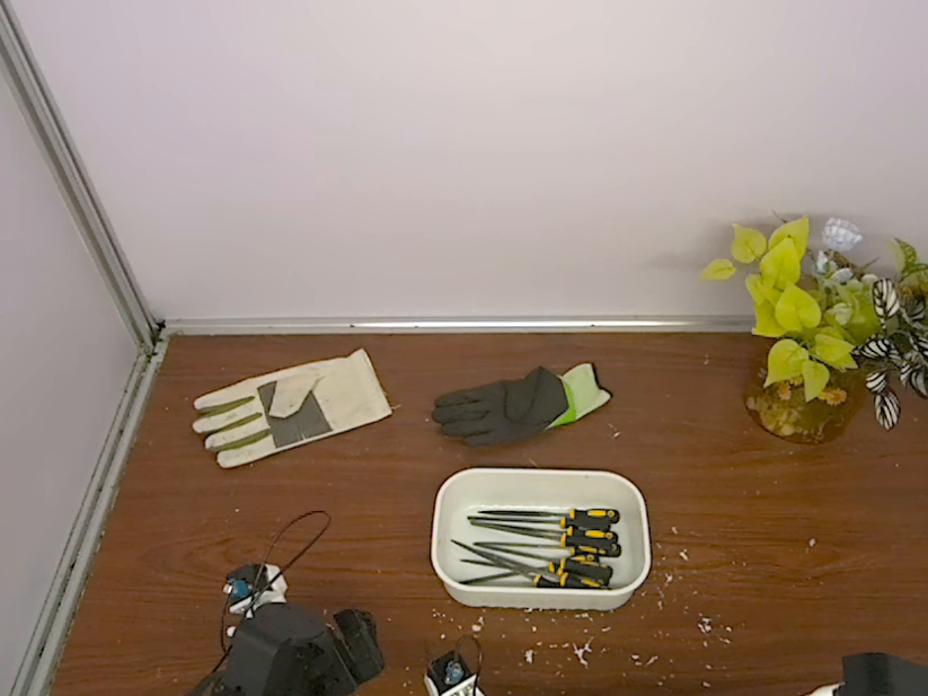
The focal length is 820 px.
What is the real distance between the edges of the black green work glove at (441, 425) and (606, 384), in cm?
24.2
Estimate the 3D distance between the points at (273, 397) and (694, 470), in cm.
58.7
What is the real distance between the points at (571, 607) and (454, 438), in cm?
28.5
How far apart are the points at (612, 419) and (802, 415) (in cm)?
25.2
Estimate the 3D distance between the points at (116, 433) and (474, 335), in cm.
54.1
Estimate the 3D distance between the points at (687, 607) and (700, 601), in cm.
2.0
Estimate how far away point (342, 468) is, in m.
1.093
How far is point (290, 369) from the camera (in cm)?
118.3
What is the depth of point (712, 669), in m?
0.904
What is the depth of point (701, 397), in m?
1.153
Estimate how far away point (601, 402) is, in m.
1.133
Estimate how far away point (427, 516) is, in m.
0.955
